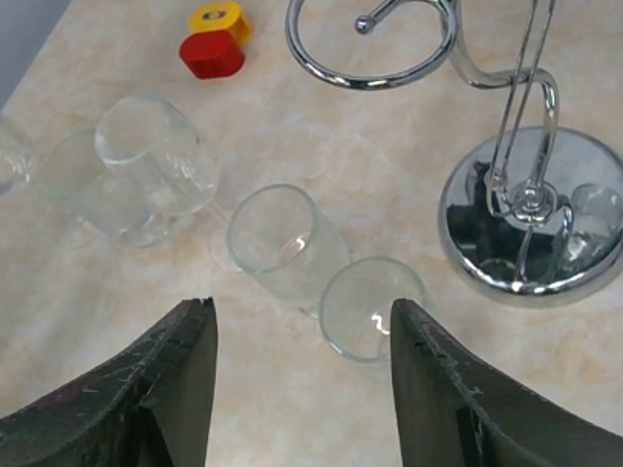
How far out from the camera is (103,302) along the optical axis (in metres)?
0.625

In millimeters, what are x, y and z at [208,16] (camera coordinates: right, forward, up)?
(-110, 704, 233)

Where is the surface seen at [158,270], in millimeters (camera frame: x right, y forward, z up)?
(-143, 619, -34)

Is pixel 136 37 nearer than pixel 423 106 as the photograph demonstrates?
No

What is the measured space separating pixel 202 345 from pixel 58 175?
49.1 cm

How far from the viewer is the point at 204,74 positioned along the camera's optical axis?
70.3cm

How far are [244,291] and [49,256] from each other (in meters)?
0.236

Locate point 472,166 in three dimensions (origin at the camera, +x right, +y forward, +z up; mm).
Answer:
(128, 526, 54)

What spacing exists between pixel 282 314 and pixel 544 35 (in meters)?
0.329

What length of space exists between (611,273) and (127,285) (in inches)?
16.42

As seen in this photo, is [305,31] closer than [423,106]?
No

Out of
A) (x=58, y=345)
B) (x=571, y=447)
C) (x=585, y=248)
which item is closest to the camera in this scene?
(x=571, y=447)

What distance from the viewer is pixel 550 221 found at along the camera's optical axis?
47.9 centimetres

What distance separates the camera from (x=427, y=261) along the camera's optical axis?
1.718 ft

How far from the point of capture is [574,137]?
0.501 m

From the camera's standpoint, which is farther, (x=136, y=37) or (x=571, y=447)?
(x=136, y=37)

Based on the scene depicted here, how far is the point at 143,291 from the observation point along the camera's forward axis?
0.614m

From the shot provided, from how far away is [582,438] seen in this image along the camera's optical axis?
0.245 feet

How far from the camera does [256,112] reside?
0.661 m

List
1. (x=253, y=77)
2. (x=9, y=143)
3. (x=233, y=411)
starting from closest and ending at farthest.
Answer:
(x=233, y=411)
(x=9, y=143)
(x=253, y=77)

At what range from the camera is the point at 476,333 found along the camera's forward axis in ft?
1.589

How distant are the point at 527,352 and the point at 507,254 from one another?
7.1 centimetres

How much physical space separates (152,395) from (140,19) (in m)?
0.787
